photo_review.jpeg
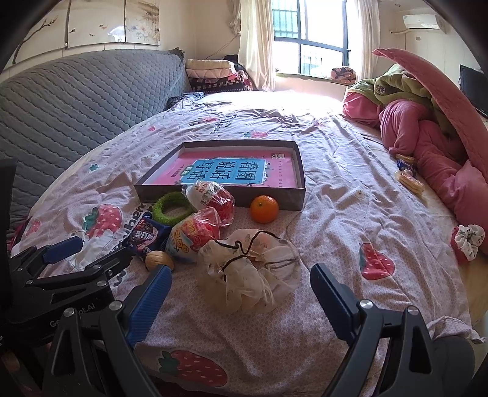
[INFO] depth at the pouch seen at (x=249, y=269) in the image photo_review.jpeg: 0.16 meters
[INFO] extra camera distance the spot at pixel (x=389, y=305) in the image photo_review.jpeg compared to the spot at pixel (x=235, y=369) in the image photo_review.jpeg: 0.02 meters
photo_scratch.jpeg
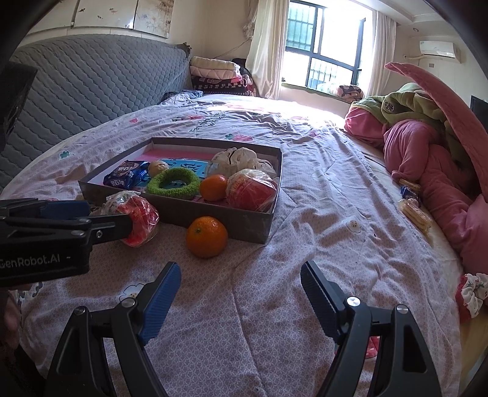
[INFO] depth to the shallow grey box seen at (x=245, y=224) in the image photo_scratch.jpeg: 0.19 meters
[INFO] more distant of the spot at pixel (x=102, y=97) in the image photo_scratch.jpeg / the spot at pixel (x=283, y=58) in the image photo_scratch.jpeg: the spot at pixel (x=283, y=58) in the image photo_scratch.jpeg
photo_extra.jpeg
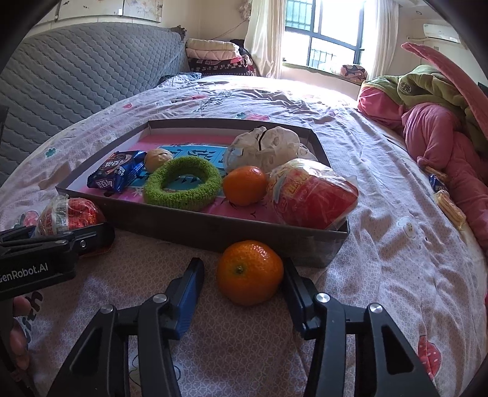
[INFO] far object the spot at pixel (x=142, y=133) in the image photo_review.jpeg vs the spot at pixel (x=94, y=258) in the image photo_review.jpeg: the spot at pixel (x=142, y=133) in the image photo_review.jpeg
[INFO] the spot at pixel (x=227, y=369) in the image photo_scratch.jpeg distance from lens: 0.10 meters
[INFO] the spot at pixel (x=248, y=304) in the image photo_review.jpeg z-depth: 0.15 meters
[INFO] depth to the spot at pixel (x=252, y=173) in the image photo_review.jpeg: 0.37 meters
